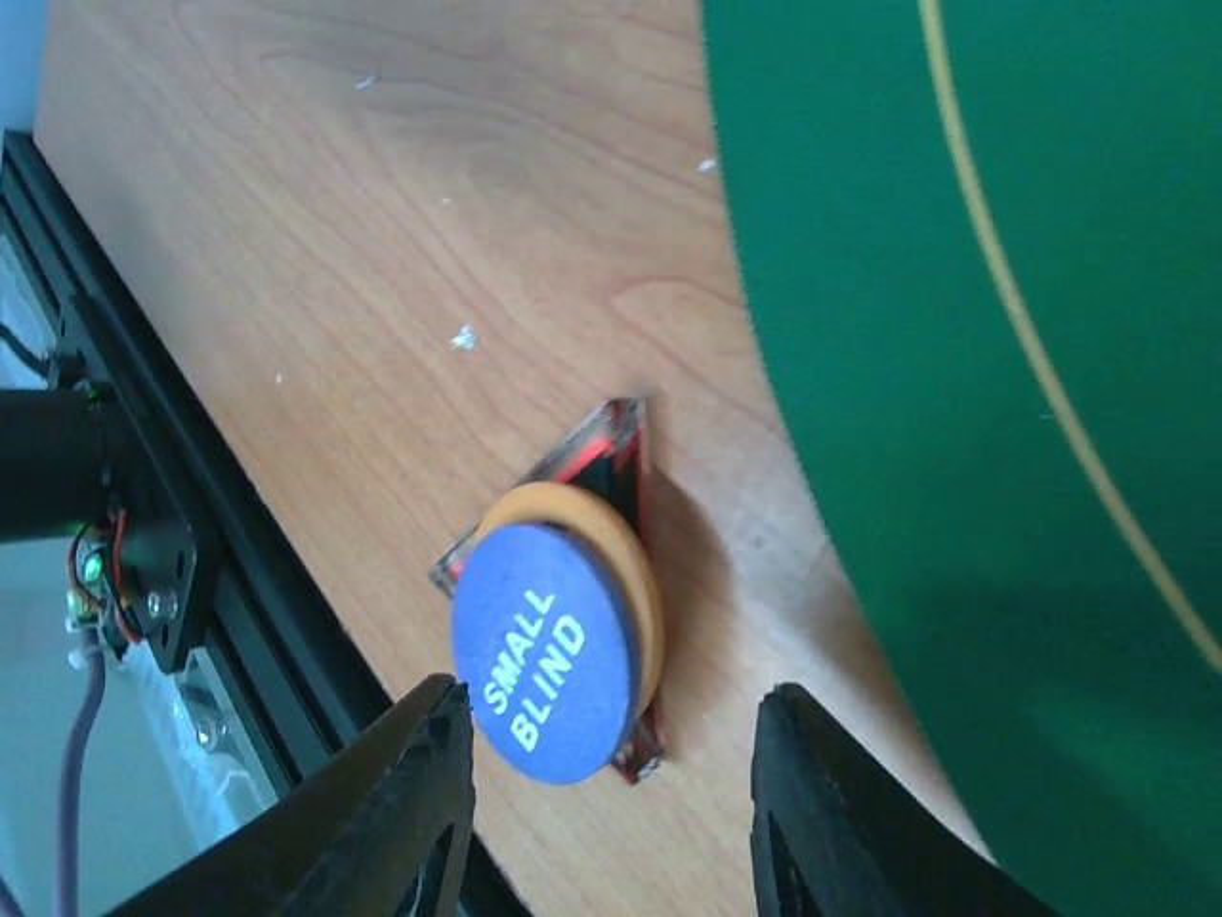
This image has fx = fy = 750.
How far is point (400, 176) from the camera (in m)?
0.19
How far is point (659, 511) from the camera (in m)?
0.14
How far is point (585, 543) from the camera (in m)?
0.13
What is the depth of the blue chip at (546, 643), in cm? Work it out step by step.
Actual span ≈ 4.6 cm
Edges: (546, 526), (546, 782)
Span in pixels = 782 - 526 = 256 px
Depth = focal length · actual span / span in pixels = 750 · 4.6 / 256 = 13.5 cm
